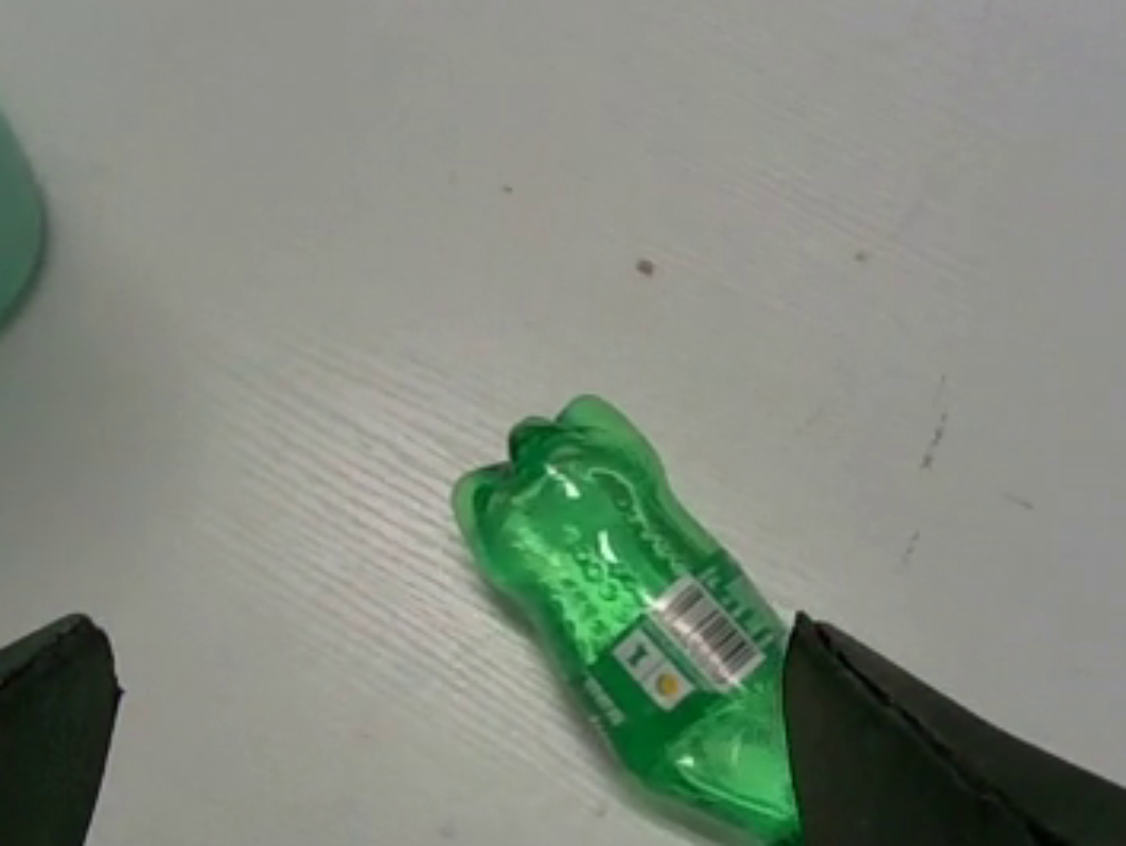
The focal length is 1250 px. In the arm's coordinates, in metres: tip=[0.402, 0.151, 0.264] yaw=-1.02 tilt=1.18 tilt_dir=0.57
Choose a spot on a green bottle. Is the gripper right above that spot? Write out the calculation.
Green bottle: at (666, 640)
Going straight down, the gripper lands at: (514, 791)
Gap right in the image ≈ 0.043 m
Gap up in the image ≈ 0.036 m
Image right, in the arm's axes = (cos(yaw), sin(yaw)) = (cos(-1.02), sin(-1.02)) = (0.523, -0.852)
Image up, in the arm's axes = (-sin(yaw), cos(yaw)) = (0.852, 0.523)
Move = gap right × image right + gap up × image up = 0.043 × (0.523, -0.852) + 0.036 × (0.852, 0.523) = (0.053, -0.018) m
Goal = tip + move = (0.402, 0.151) + (0.053, -0.018) = (0.455, 0.133) m
Length of the move = √(0.053² + (-0.018)²) = 0.056 m
Lined up (within 0.02 m)? 0.056 ≥ 0.02, so no
